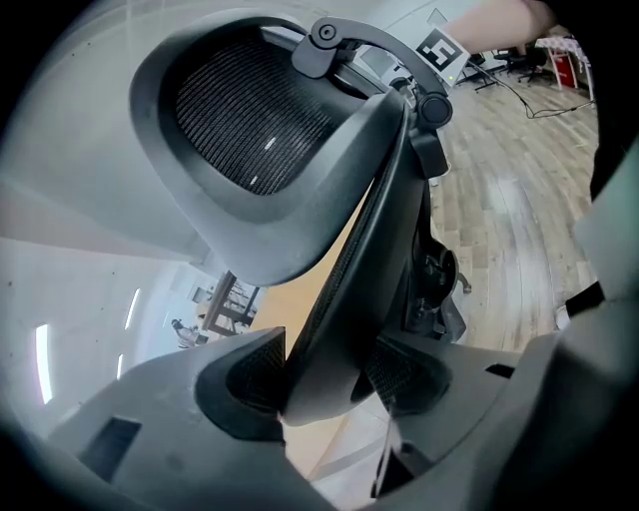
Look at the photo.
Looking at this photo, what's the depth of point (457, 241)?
I'd estimate 889 millimeters.
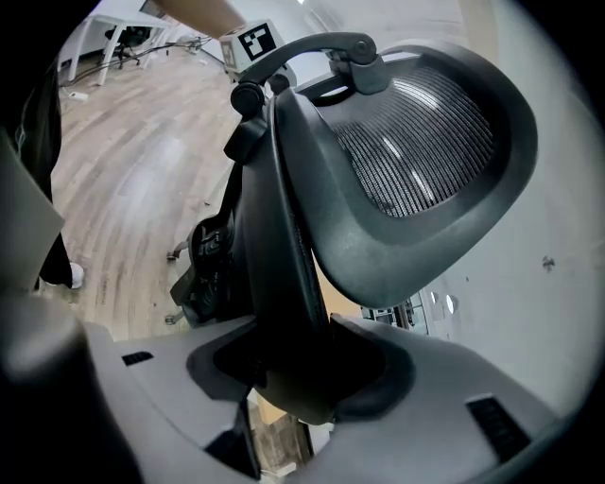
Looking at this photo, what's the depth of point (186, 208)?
I'd estimate 942 millimeters.
